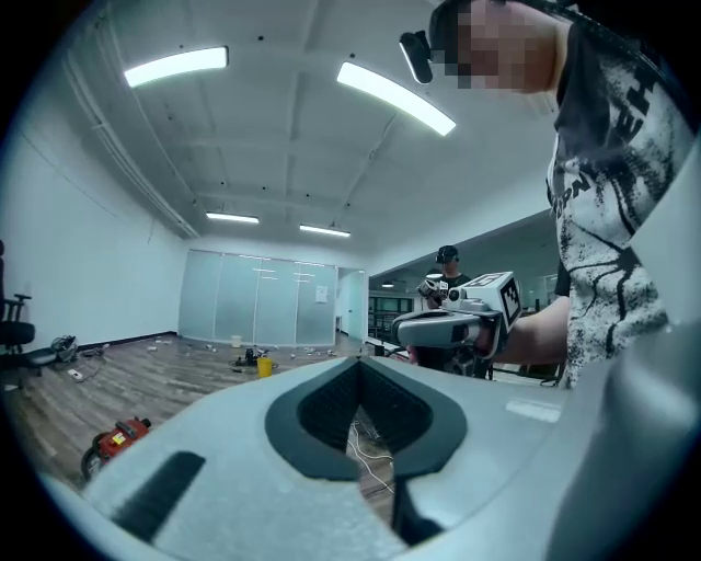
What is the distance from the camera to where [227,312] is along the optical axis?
380.1cm

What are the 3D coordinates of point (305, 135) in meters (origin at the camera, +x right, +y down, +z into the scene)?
(-0.920, -2.560, 2.334)

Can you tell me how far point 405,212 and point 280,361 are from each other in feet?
14.668

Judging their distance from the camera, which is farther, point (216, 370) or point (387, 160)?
point (387, 160)

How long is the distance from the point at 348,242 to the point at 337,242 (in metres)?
0.393

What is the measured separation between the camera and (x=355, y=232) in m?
5.558

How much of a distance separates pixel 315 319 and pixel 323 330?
407 millimetres

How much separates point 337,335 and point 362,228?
419.5cm

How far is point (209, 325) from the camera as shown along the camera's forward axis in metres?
3.530

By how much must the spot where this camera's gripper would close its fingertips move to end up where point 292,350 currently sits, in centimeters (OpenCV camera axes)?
(-167.0, 183.3, 385.7)

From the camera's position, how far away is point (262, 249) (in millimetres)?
4457

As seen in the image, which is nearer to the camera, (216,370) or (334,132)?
(216,370)

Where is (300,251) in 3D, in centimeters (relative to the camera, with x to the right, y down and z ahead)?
(-171.9, -82.7, 490.2)

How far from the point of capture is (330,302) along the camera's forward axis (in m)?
5.024

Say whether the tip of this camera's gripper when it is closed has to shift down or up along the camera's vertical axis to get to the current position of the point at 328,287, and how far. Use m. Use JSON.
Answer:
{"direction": "down", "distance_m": 0.240}

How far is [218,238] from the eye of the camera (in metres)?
3.955

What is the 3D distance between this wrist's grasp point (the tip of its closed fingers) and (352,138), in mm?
3489

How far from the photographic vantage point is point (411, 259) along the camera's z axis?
145.13 inches

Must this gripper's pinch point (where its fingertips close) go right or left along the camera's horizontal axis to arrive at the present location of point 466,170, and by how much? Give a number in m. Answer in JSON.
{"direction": "right", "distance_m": 1.829}

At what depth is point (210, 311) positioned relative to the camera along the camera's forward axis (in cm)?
360.4

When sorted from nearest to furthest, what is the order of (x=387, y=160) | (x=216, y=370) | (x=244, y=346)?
(x=216, y=370) → (x=387, y=160) → (x=244, y=346)

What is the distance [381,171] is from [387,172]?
12.5 cm

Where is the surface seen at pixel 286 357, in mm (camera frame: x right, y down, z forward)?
(-1538, 1751, 3262)

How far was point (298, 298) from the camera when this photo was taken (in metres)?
4.664

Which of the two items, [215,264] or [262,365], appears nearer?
[262,365]

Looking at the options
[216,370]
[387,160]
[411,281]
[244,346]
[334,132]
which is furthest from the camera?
[411,281]

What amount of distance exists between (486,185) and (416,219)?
173.1 centimetres
